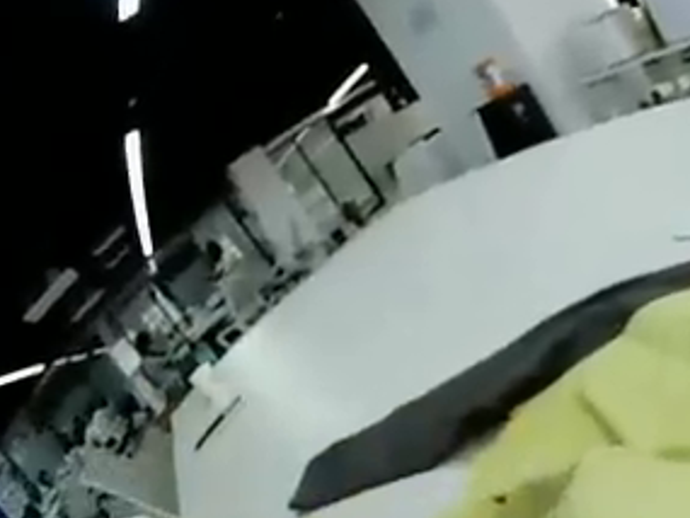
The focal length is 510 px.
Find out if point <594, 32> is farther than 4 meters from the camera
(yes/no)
No
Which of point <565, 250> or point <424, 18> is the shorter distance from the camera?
Point <565, 250> is closer.
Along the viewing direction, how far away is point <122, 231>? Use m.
Roughly 5.67 meters from the viewpoint.
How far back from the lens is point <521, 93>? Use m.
That's 2.54 meters.
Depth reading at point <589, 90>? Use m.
Roughly 2.54 meters.
